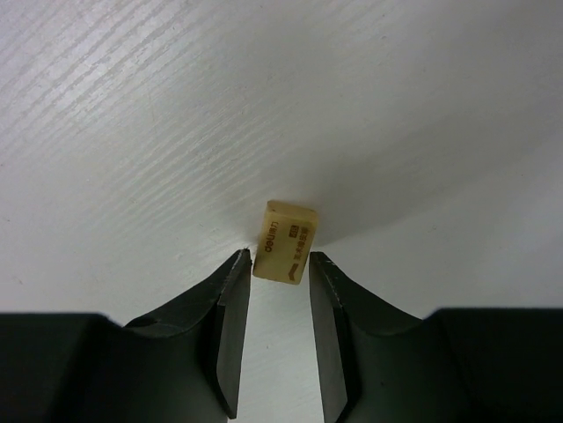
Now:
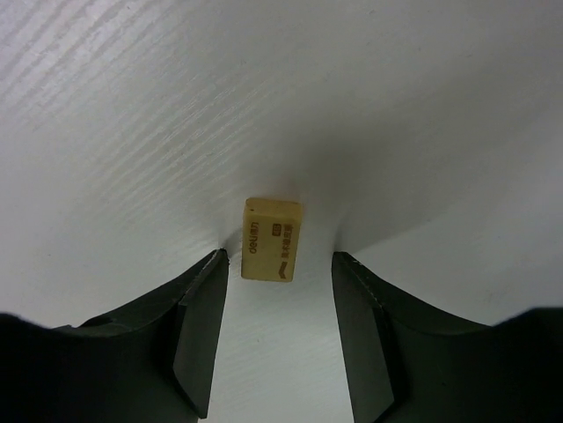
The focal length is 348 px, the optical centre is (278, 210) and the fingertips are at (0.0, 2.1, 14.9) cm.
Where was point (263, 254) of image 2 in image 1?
[277, 254]
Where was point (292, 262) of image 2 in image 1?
[302, 264]
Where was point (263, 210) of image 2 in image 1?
[283, 211]
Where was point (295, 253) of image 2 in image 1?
[306, 256]
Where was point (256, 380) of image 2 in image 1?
[263, 389]
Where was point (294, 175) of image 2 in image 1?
[308, 182]
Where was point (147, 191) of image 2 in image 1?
[174, 192]
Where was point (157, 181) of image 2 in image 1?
[184, 182]
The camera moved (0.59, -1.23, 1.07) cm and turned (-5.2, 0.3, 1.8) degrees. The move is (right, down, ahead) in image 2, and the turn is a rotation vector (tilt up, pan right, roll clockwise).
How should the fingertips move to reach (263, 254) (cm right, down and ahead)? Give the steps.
In image 1: (277, 254)
Lens distortion: small
Without the rotation = (277, 254) rotated by (5.2, -0.3, -1.8) degrees = (276, 222)
Parallax in y = 222 - 254 = -32 px
Pixels from centre = 222 - 210 = 12 px
Depth = (focal length * move down - pixels from centre * move ahead) / parallax = (348 * (-1.23) - 12 * 1.07) / (-32) = (-428.04 - 12.84) / (-32) = -440.88 / (-32) = 13.8 cm
Right of the camera = (x - centre x) * depth / focal length = (263 - 278) * 13.8 / 348 = -0.6 cm
Down from the camera = (y - centre y) * depth / focal length = (254 - 210) * 13.8 / 348 = 1.7 cm
From the fingertips = (right, down, depth) - fingertips = (-0.6, 1.7, 13.8) - (0.0, 2.1, 14.9) = (-0.6, -0.4, -1.1) cm
Between the fingers? maybe
